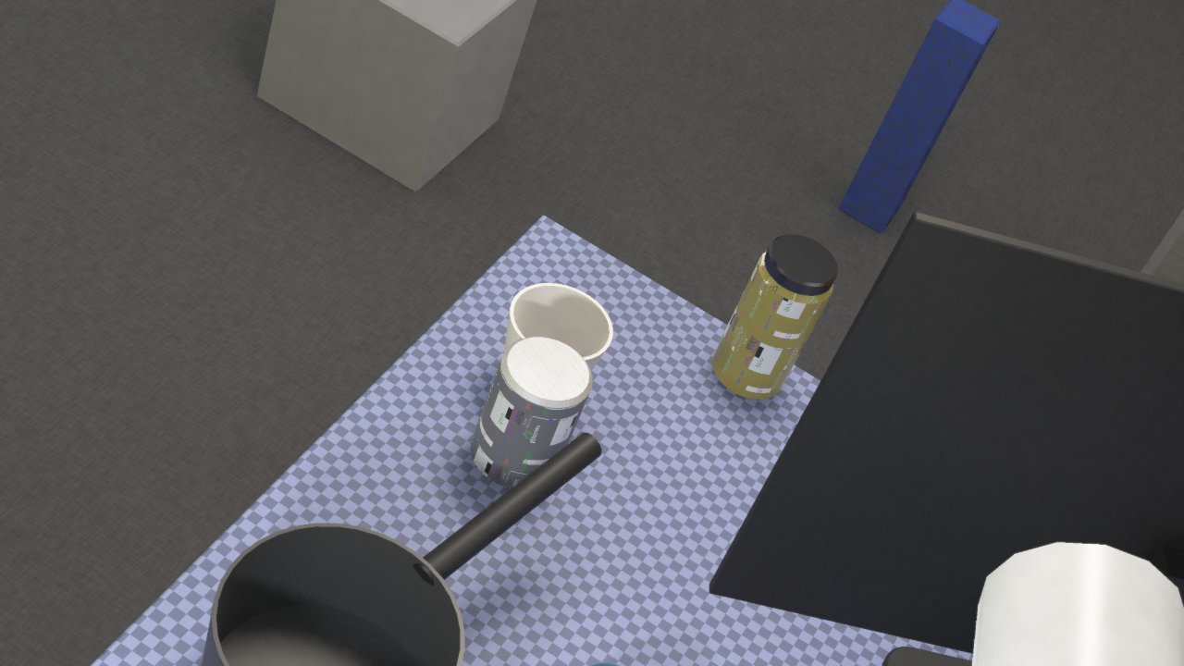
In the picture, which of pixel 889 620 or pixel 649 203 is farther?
pixel 649 203

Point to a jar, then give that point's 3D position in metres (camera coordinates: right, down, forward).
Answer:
(774, 316), at (0.155, -0.014, 1.543)

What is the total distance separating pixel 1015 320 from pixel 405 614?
1.614 ft

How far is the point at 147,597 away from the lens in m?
2.157

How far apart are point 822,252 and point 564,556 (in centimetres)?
34.8

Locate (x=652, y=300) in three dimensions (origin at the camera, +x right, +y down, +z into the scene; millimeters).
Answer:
(56, -30, 1673)

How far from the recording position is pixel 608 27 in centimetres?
324.5

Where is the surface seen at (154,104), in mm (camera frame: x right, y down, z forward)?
(-662, -345, 2761)

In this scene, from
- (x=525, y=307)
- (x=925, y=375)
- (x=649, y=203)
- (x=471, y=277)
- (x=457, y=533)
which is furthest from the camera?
(x=649, y=203)

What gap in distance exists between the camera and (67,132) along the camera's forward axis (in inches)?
104.96

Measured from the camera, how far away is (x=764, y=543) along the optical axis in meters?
1.244

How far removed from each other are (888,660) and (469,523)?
0.372m

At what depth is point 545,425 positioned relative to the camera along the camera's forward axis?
140.8 centimetres

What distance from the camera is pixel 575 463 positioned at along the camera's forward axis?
4.408 ft

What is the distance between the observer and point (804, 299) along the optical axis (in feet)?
5.015

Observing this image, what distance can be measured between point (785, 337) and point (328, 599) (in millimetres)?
465

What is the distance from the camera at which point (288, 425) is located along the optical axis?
2.401m

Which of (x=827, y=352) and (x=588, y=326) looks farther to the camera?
(x=827, y=352)
